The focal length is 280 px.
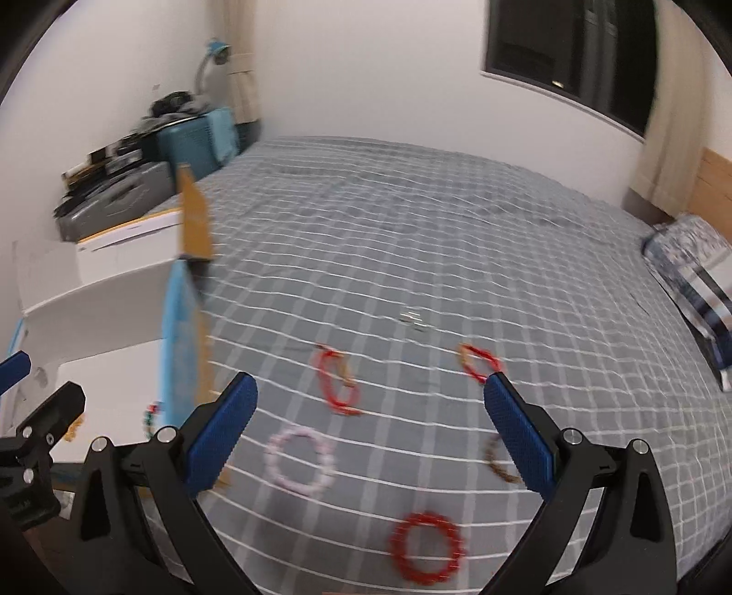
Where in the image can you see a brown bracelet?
[499, 462]

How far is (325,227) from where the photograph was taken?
24.01 inches

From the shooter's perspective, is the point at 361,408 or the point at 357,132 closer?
the point at 361,408

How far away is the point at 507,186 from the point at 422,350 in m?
0.75

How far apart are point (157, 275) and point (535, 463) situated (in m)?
0.38

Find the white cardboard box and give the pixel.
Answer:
(105,293)

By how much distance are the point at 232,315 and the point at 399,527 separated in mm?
343

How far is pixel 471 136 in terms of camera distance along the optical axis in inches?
36.81

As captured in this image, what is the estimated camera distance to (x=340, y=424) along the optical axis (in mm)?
276

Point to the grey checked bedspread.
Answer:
(458, 256)

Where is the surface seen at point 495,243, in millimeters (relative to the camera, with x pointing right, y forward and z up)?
(287, 622, 131)

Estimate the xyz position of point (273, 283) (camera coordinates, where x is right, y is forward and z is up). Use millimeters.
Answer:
(-162, 434, 24)

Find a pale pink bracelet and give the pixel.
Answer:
[300,460]

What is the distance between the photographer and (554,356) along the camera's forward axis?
0.35 metres

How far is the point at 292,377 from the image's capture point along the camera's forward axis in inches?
12.16

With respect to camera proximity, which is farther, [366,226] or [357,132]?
[357,132]

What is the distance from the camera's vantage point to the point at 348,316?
0.39 metres

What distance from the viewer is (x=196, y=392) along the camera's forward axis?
21.7cm

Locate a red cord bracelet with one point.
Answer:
(336, 382)

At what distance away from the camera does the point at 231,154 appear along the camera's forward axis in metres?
0.99

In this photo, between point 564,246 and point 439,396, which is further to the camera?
point 564,246

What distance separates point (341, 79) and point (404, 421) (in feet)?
3.95

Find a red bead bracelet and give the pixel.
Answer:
[428, 547]
